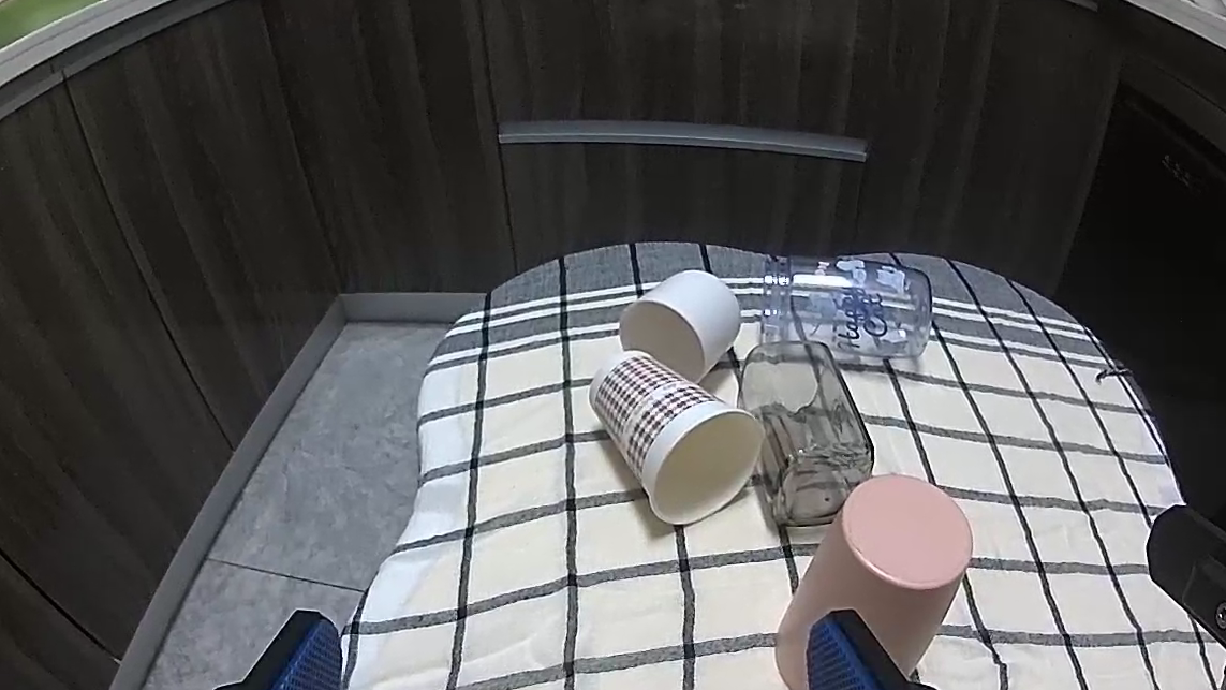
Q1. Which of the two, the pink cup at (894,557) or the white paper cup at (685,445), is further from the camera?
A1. The white paper cup.

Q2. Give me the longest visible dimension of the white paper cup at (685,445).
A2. 104 mm.

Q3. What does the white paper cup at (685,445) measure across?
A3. 60 mm.

